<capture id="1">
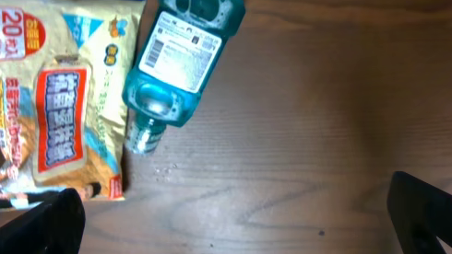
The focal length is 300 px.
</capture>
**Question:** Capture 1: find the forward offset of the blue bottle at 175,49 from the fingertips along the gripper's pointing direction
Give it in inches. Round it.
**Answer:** 7 inches or so.

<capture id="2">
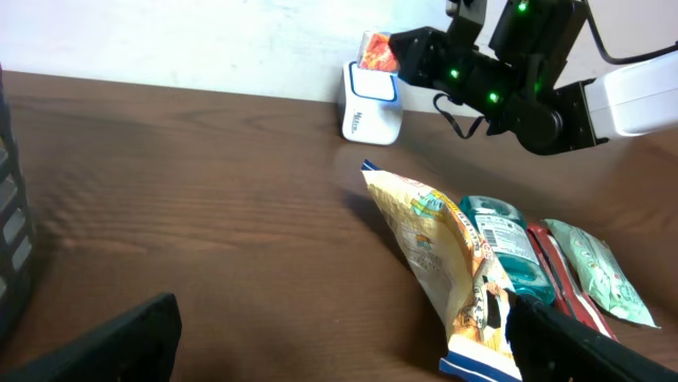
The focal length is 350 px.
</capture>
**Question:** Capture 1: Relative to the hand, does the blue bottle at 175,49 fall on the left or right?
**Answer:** That's left.

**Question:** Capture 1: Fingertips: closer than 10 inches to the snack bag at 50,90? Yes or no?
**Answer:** yes

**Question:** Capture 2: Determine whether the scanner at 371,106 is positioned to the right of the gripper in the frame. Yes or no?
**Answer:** yes

